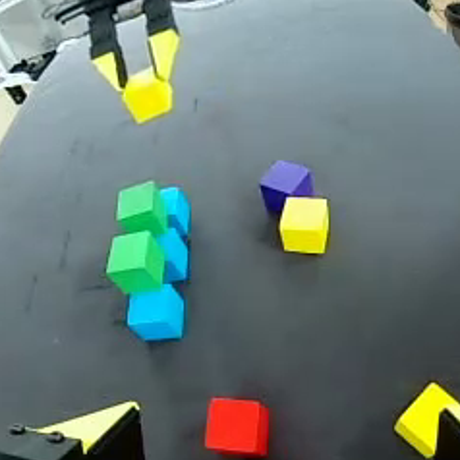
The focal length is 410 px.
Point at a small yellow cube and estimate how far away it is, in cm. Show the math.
Position in the image: (304, 215)
Opposite edges: (303, 198), (303, 252)
Span in the image = 252 - 198 = 54 px
True span: about 4.0 cm
Distance = focal length * true span / span in the image = 410 * 4.0 / 54 = 30.4 cm
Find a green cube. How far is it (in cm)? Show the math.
Position in the image: (138, 258)
Opposite edges: (135, 232), (135, 292)
Span in the image = 292 - 232 = 60 px
True span: about 4.1 cm
Distance = focal length * true span / span in the image = 410 * 4.1 / 60 = 28.0 cm
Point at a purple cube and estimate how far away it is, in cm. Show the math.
Position in the image: (288, 176)
Opposite edges: (264, 195), (307, 170)
Span in the image = sqrt((307 - 264)^2 + (195 - 170)^2) = 50 px
True span: about 3.9 cm
Distance = focal length * true span / span in the image = 410 * 3.9 / 50 = 32.0 cm
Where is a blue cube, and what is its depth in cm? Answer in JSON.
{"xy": [155, 312], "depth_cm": 26.5}
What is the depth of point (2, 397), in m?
0.27
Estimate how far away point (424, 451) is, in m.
0.21
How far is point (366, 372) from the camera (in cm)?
25.3
